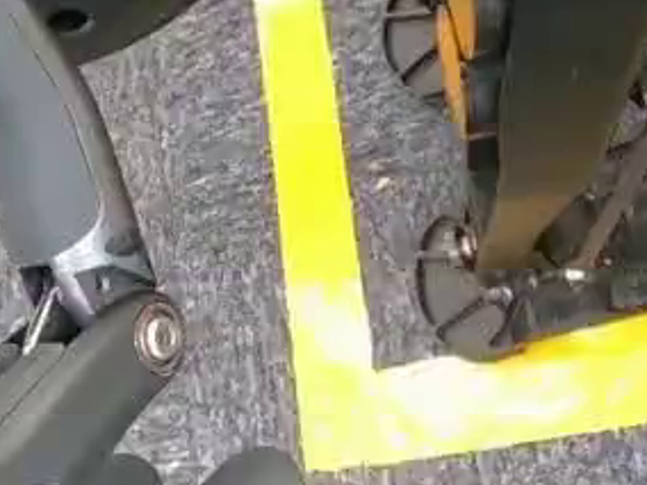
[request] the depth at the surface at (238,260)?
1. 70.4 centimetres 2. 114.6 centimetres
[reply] 1. 70.4 centimetres
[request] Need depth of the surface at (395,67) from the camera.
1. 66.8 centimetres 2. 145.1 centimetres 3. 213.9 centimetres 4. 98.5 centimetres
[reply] 1. 66.8 centimetres
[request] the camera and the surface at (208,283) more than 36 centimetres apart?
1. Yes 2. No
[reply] 1. Yes
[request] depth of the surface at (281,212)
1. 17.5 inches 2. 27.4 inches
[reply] 2. 27.4 inches
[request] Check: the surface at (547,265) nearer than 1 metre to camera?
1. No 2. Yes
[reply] 2. Yes
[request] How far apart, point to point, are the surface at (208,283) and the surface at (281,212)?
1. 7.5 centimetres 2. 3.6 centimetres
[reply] 1. 7.5 centimetres
